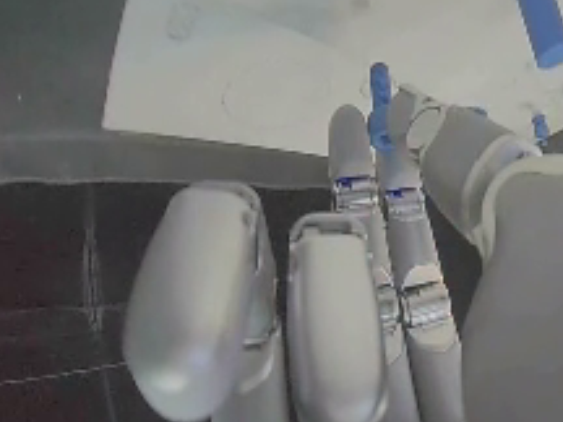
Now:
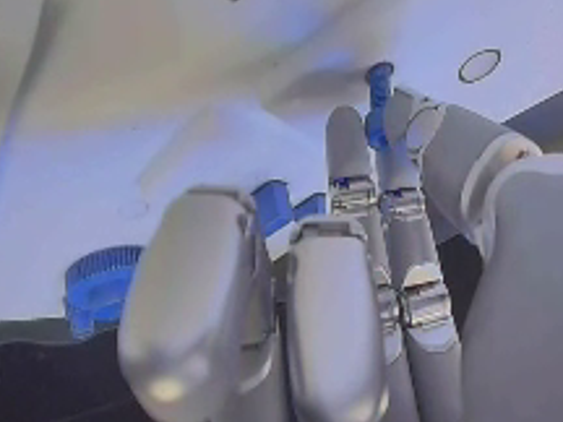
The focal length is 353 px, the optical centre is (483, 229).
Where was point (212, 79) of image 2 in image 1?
out of view
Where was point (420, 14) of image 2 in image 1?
out of view
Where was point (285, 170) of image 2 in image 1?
out of view
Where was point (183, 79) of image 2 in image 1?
out of view
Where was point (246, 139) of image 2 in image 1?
out of view
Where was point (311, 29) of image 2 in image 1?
out of view
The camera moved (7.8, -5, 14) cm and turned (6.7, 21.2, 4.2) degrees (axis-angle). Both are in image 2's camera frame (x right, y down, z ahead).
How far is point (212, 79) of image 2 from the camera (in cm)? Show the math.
In image 1: out of view, so can't triangulate
Depth by eye ~ 9.0 cm
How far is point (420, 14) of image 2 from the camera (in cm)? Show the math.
In image 1: out of view, so can't triangulate
Depth by eye ~ 11.7 cm
